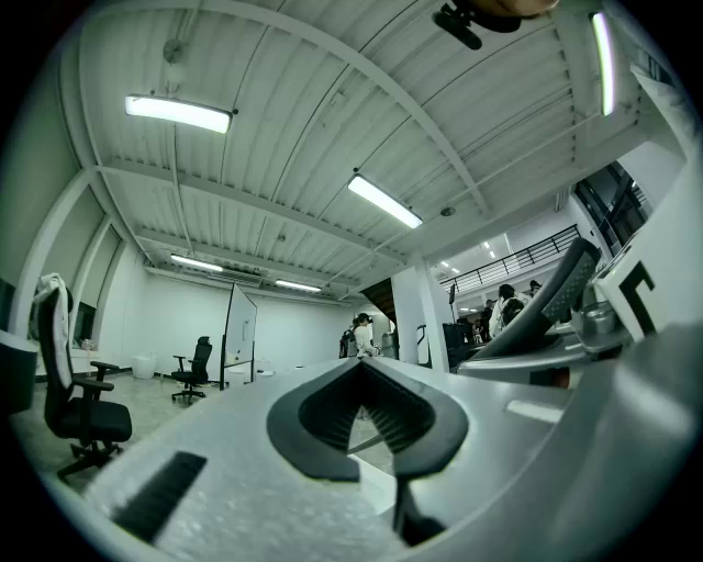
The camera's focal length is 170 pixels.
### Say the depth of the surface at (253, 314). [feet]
7.8

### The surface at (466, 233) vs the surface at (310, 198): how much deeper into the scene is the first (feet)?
1.7

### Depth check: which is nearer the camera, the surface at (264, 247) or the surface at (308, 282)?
surface at (264, 247)

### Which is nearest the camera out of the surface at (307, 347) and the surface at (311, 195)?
surface at (311, 195)

